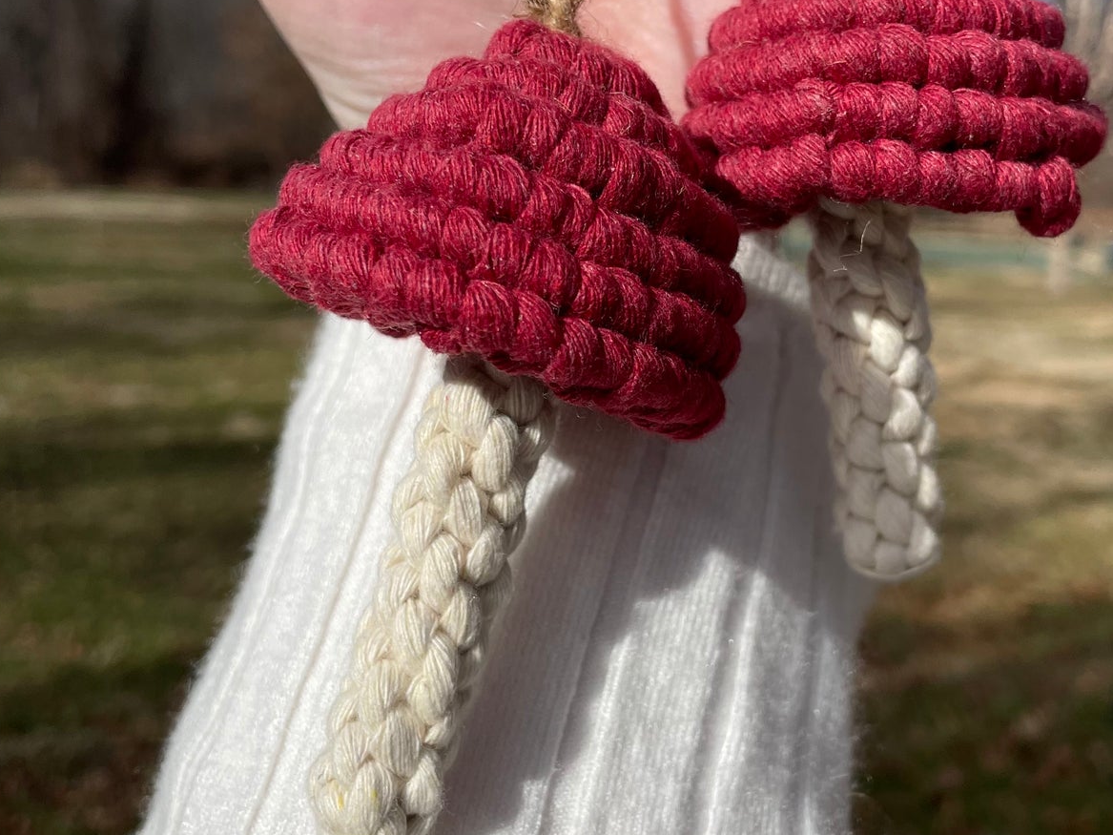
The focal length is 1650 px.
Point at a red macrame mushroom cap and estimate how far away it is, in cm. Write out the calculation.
Pixel: (528, 228)
Endpoints: (298, 166), (744, 302)
Apparent size = √((744 - 298)² + (302 - 166)²) = 466 px
Actual size ≈ 5.7 cm
Depth = focal length × actual size / apparent size = 1650 × 5.7 / 466 = 20.2 cm
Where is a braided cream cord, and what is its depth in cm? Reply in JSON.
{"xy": [429, 611], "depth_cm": 20.5}
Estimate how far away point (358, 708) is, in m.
0.204
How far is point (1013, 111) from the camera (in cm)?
21.3
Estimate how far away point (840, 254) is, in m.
0.237
